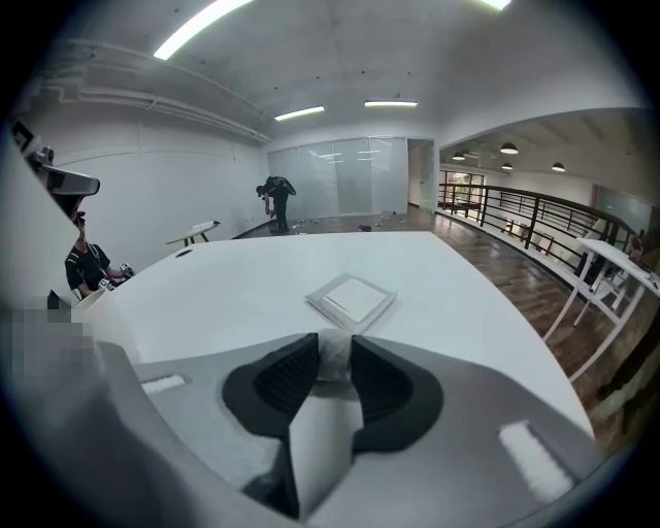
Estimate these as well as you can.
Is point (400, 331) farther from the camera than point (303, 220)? No.
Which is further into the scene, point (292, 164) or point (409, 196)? Point (409, 196).
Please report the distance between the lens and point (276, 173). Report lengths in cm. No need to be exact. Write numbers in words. Three hundred ninety-five centimetres.
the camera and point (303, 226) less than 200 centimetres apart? No.
